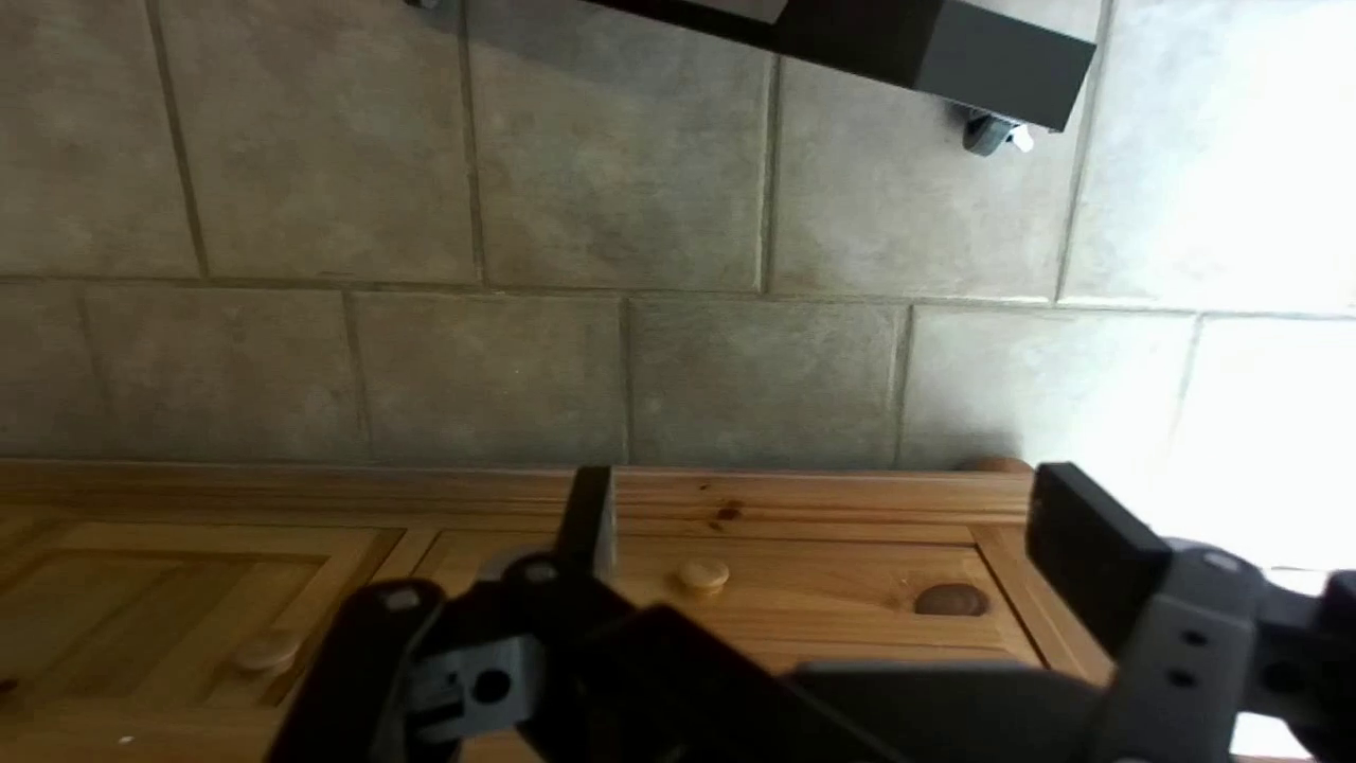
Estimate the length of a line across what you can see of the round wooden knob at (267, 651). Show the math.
Actual size ≈ 4.7 cm
Edges: (235, 651), (298, 651)
Size in the image = 298 − 235 = 63 px
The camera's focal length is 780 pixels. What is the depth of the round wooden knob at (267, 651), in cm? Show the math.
Distance = focal length × actual size ÷ size in the image = 780 × 4.7 ÷ 63 = 58.2 cm
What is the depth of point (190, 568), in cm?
71.7
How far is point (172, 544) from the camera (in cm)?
75.6
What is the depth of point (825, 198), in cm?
79.9
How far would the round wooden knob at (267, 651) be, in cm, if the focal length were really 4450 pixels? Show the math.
Distance = focal length × actual size ÷ size in the image = 4450 × 4.7 ÷ 63 = 332.0 cm
